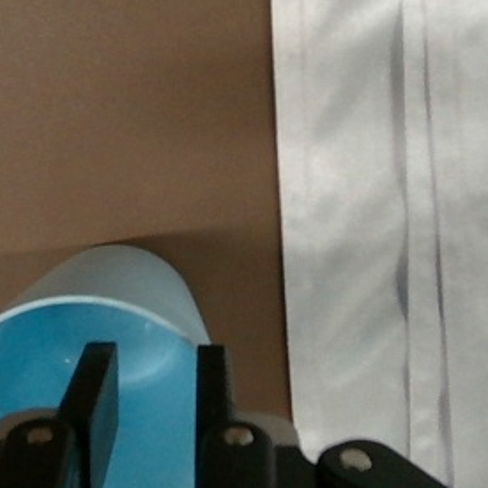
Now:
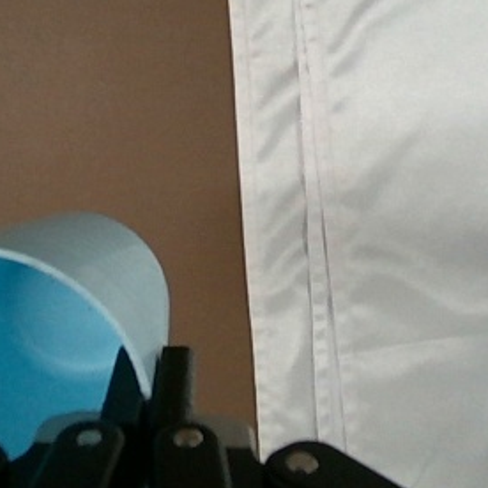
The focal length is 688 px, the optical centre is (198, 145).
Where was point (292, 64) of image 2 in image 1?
out of view
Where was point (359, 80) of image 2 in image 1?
out of view
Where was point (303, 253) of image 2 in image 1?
[396, 311]
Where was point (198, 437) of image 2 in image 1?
on the gripper
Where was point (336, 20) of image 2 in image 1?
out of view
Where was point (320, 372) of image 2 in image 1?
out of view
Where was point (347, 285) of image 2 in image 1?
[477, 368]
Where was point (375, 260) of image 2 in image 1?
out of view
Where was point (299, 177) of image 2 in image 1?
[394, 169]
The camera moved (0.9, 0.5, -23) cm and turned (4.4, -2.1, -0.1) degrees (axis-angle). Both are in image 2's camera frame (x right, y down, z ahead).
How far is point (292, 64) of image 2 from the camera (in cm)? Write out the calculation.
Same point in image 1: out of view, so can't triangulate
Depth ~ 46.5 cm
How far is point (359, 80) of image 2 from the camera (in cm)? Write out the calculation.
Same point in image 1: out of view, so can't triangulate
Depth ~ 46.3 cm
